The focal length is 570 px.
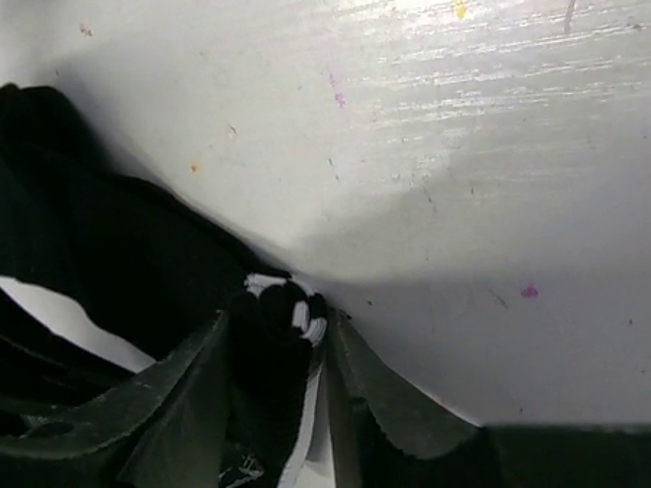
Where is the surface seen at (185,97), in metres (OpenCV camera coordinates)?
(-0.038, -0.039, 0.152)

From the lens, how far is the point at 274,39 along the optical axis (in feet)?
0.41

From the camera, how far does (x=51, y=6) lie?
0.18 m

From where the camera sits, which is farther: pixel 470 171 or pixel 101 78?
pixel 101 78

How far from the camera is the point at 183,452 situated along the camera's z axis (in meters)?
0.09

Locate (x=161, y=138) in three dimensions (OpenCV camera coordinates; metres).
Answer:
(-0.049, -0.031, 0.166)

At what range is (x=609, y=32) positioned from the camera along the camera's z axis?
0.09 m

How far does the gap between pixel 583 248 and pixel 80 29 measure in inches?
6.07

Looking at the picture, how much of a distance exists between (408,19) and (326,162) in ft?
0.12

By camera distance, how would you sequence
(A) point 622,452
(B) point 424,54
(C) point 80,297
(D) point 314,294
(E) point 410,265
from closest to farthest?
(A) point 622,452 → (B) point 424,54 → (E) point 410,265 → (D) point 314,294 → (C) point 80,297

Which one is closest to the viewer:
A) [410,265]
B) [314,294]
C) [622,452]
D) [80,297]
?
[622,452]

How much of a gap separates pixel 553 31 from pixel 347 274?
0.231 feet

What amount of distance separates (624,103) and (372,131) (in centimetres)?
4.7

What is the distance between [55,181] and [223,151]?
74 mm

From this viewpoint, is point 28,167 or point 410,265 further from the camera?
point 28,167

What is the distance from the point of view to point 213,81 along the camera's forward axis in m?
0.14

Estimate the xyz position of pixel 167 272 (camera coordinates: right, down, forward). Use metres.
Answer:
(-0.050, 0.009, 0.175)

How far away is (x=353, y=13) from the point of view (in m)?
0.11

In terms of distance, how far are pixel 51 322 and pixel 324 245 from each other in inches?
8.26

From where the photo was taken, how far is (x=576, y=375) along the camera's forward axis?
0.366ft

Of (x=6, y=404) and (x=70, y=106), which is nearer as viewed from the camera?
(x=6, y=404)

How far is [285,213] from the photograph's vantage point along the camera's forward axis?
0.15m

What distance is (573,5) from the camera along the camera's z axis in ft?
0.29
